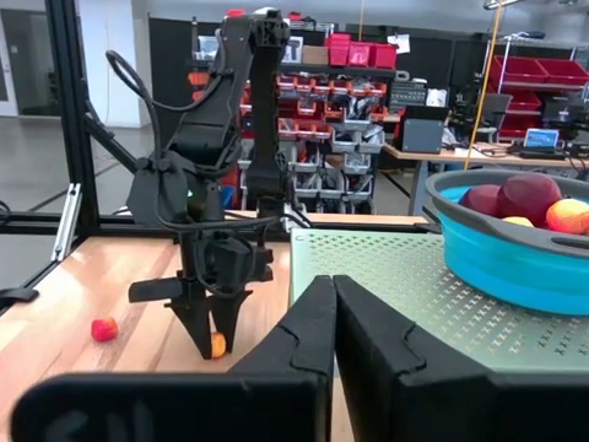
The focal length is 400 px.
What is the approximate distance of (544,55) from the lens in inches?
183.12

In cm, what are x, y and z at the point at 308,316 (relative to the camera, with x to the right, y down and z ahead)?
(0.3, 1.9, 7.8)

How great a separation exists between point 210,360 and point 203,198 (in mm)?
193

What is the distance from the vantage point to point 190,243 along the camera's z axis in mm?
441

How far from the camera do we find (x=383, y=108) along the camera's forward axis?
2.370m

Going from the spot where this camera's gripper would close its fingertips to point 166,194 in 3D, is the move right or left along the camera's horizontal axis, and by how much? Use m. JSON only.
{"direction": "left", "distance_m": 0.139}

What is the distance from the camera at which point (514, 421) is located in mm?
35

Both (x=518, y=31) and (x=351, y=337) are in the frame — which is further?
(x=518, y=31)

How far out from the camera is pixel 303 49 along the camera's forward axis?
223.5 cm

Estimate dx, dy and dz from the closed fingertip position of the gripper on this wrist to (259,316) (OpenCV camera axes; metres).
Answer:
(-0.059, 0.115, 0.451)

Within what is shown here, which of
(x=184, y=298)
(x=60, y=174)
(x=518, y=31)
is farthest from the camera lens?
(x=518, y=31)

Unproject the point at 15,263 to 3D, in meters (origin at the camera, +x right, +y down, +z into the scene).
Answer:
(-1.745, 0.265, 2.444)

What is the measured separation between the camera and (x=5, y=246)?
104.52 inches

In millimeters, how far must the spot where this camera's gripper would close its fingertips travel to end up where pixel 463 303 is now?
254

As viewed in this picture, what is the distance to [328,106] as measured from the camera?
2.336 meters

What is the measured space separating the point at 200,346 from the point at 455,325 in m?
0.294

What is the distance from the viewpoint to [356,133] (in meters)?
2.335

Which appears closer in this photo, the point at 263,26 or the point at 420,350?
the point at 420,350

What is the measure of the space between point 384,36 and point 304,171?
120.84 inches

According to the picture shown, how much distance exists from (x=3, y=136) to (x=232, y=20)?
554.5 centimetres

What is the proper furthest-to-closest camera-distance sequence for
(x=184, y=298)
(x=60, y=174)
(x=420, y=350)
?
(x=60, y=174) → (x=184, y=298) → (x=420, y=350)

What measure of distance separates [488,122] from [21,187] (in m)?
4.160

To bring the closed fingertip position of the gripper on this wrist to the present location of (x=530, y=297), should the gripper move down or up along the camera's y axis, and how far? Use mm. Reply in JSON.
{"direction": "down", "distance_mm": 39}

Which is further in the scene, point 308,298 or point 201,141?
point 201,141

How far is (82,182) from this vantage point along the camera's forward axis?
744mm

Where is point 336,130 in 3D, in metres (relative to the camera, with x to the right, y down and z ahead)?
(0.249, -0.532, 2.350)

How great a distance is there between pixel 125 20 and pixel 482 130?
4.201 meters
